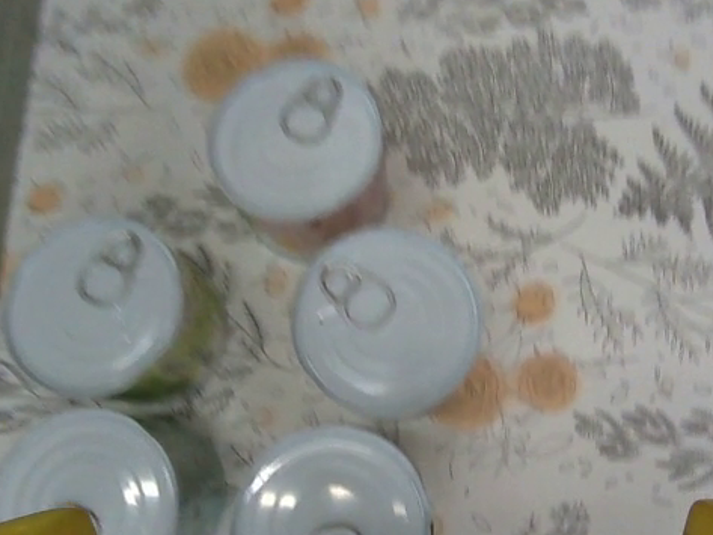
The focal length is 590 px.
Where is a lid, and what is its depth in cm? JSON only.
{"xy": [330, 519], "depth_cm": 21.5}
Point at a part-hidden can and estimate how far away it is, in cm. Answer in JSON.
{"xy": [113, 315], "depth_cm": 23.5}
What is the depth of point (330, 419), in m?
0.282
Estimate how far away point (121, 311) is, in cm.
23.5
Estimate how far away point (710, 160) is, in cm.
30.4
